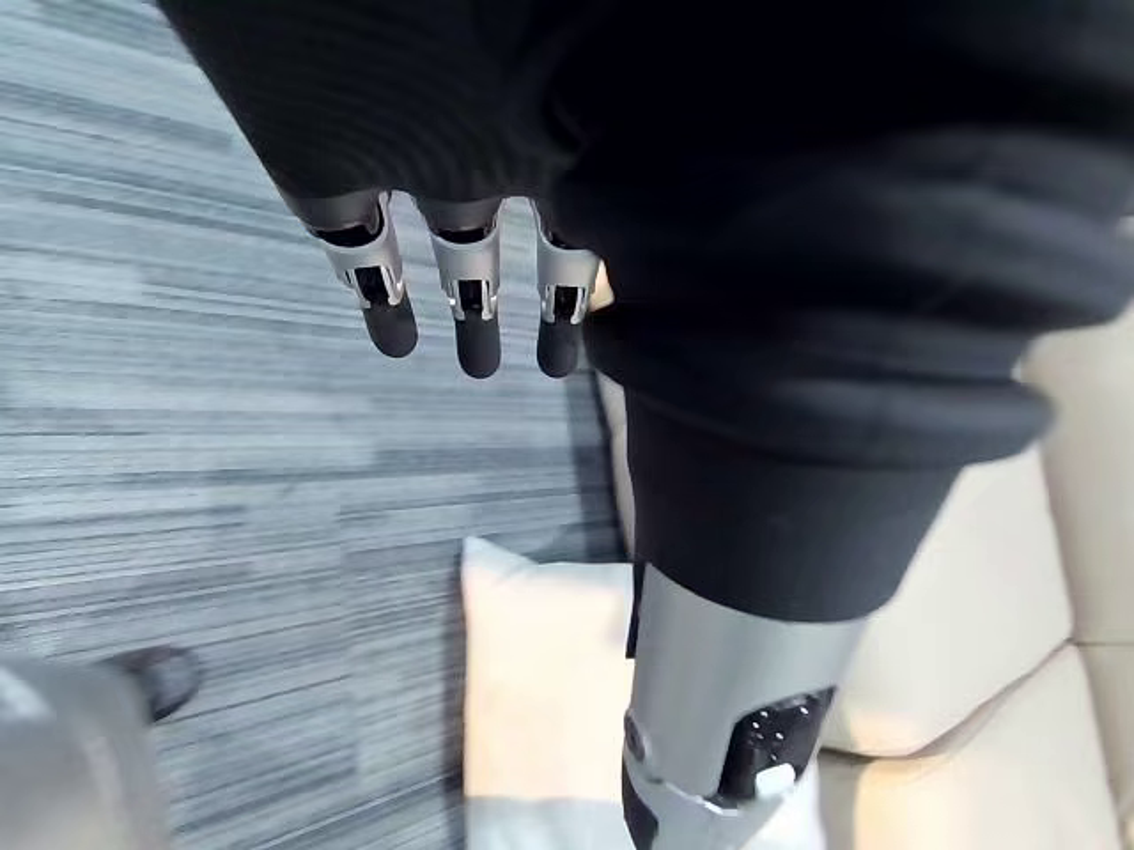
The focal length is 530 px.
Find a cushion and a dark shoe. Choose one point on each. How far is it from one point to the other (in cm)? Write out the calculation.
Cushion: pixel (550, 672), depth ≈ 64.9 cm
Dark shoe: pixel (167, 673), depth ≈ 48.6 cm
Gap across the image ≈ 34.4 cm
Depth gap = 64.9 − 48.6 = 16.3 cm
Distance = √(gap across the image² + depth gap²) = √(34.4² + 16.3²) = 38.1 cm
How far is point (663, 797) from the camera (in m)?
0.089
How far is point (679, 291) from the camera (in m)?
0.063
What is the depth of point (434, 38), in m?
0.058
